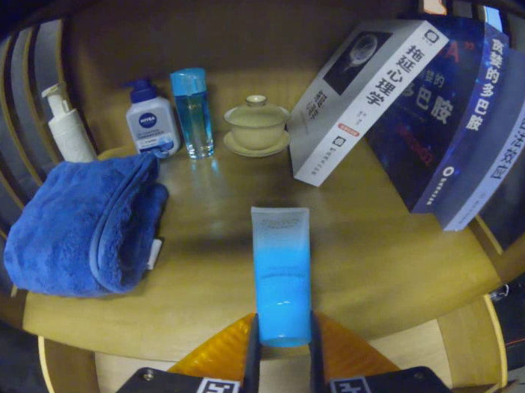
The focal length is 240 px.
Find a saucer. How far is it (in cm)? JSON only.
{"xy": [280, 144], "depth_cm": 29.5}
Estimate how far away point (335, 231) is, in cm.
22.9
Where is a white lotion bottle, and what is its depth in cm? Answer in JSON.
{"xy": [151, 117], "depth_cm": 24.1}
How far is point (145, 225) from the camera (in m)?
0.19
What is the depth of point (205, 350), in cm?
9.3
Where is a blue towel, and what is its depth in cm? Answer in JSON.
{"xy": [81, 235], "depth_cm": 13.5}
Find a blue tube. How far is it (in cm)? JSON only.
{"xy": [280, 332], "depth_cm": 12.3}
